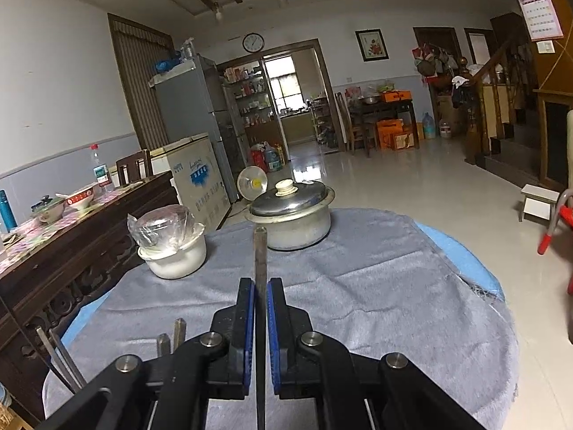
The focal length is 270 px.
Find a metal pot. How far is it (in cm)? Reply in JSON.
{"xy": [292, 212], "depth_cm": 58.0}
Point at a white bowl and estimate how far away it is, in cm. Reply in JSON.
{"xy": [189, 258], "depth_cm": 62.5}
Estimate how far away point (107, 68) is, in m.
2.107
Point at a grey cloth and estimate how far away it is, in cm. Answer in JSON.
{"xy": [377, 286], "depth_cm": 42.1}
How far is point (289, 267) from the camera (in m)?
0.557
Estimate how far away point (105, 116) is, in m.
2.072
